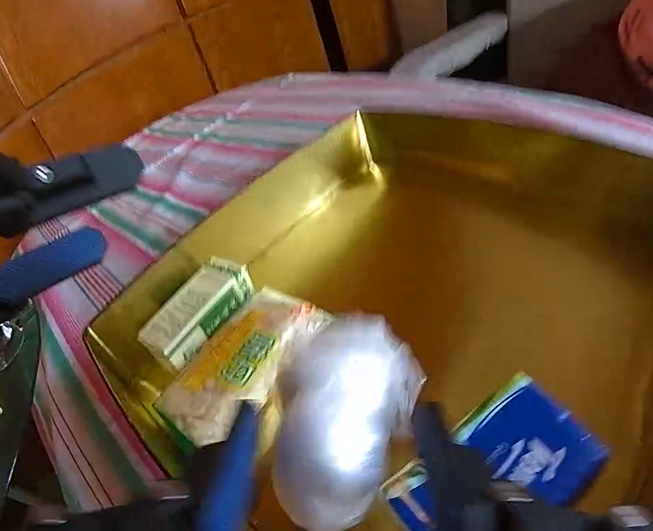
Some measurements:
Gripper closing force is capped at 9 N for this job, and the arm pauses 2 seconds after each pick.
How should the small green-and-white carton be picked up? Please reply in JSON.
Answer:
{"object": "green-and-white carton", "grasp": "pinch across two opposite sides", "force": "gentle", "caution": "avoid crushing it or dragging the packet beside it"}
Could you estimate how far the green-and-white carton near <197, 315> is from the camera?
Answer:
21.9cm
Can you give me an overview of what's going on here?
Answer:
A shiny gold tray sits on a striped cloth and holds a few packaged items, including a small green-and-white carton, a clear packet with yellow and green print, and a blue package. A shiny silvery object is between the gripper's fingers in the foreground, and another black and blue gripper shows at the left edge.
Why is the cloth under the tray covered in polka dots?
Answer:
It isn't; the cloth is striped.
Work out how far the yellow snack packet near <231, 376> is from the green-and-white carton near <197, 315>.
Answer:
4.6cm
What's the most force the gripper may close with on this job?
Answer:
The gripper may close with at most 9 N.
